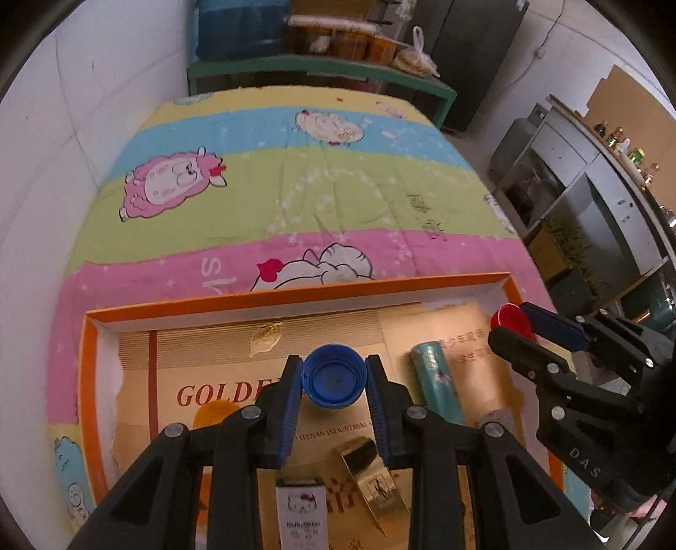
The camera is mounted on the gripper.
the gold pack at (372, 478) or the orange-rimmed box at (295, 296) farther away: The orange-rimmed box
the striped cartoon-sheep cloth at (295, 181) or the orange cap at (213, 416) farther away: The striped cartoon-sheep cloth
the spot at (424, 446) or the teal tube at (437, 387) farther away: The teal tube at (437, 387)
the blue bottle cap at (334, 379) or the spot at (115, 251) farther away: The spot at (115, 251)
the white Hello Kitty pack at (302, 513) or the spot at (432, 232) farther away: The spot at (432, 232)
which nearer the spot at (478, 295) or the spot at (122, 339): The spot at (122, 339)
